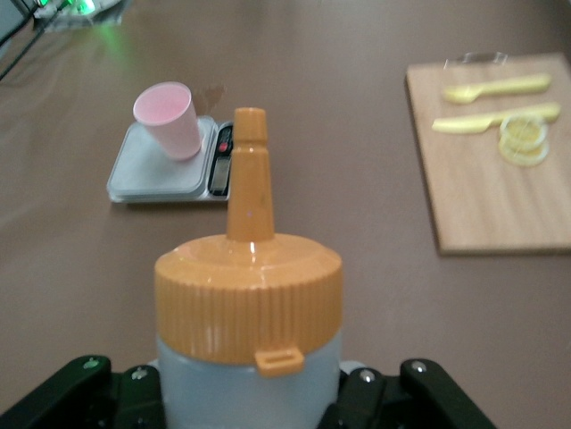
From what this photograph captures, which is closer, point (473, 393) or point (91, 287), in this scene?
point (473, 393)

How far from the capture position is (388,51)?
630 mm

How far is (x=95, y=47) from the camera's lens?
0.750 meters

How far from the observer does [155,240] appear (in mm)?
485

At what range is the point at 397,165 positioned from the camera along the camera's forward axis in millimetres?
500

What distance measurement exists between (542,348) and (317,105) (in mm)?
450

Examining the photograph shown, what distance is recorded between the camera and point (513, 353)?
1.189 ft

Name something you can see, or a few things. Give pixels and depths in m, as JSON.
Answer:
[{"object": "bottle", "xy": [248, 296], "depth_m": 0.076}]

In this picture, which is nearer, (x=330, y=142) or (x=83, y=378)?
(x=83, y=378)

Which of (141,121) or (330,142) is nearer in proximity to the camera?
(141,121)

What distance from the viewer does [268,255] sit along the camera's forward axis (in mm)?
91

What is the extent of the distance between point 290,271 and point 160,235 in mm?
441

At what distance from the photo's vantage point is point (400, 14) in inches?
26.85

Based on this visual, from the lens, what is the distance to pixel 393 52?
2.056 ft

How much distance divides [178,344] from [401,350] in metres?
0.352

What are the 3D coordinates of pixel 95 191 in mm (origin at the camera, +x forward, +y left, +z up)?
(542, 303, 38)

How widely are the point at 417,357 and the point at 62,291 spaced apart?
1.492 feet

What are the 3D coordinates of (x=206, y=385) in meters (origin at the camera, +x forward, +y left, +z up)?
(0.081, 0.019, -0.040)
